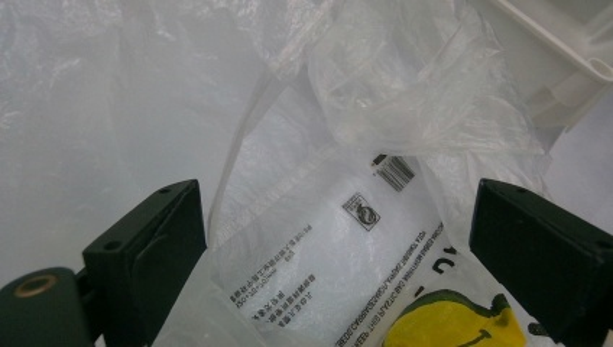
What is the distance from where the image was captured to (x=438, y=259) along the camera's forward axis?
187 millimetres

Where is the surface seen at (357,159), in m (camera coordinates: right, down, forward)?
(0.035, -0.009, 0.205)

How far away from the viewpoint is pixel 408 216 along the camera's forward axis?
19.5cm

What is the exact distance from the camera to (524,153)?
0.147 metres

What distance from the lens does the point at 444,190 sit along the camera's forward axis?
0.516ft

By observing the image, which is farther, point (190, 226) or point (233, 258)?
point (233, 258)

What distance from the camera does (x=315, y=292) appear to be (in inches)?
6.28

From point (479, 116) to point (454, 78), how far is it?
22 millimetres

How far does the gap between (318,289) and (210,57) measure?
17.3 cm

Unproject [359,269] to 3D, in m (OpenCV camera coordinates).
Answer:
(0.030, 0.053, 0.171)

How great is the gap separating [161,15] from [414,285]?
25.2 cm

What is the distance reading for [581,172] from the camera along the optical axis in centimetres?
25.6

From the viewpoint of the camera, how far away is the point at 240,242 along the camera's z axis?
0.529 feet

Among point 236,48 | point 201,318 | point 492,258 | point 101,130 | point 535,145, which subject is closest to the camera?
point 492,258

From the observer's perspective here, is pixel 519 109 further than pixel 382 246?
No

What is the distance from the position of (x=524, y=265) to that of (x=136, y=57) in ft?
0.762

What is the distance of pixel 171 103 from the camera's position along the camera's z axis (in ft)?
0.642
